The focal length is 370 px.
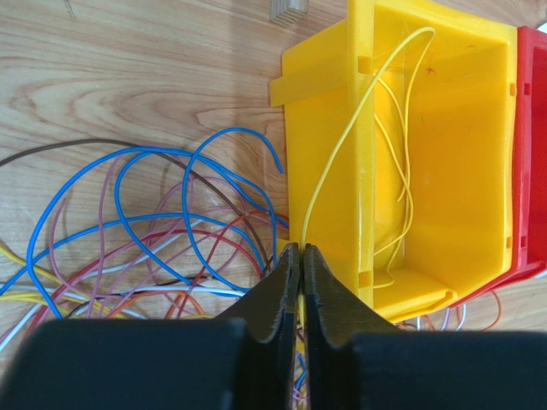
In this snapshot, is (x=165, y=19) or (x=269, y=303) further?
(x=165, y=19)

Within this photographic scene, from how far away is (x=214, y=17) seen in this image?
0.198 m

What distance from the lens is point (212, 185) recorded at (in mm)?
201

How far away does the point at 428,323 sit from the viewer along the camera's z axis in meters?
0.297

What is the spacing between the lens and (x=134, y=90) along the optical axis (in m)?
0.184

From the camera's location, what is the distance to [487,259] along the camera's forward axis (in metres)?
0.212

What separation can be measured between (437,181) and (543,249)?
13.3cm

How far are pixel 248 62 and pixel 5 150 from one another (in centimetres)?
12.2

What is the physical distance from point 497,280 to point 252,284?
0.151m

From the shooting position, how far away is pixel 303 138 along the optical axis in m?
0.195

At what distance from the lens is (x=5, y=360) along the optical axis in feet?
0.560

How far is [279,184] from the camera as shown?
0.223m

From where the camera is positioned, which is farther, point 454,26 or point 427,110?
point 427,110

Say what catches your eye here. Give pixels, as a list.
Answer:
- yellow cable [344,135]

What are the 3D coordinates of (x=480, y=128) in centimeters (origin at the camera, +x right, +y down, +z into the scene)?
(12.3, -4.6, 20.9)

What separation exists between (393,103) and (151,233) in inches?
7.05

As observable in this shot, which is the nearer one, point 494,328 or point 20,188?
point 20,188

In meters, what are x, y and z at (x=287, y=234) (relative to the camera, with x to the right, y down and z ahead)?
(0.009, 0.018, 0.226)
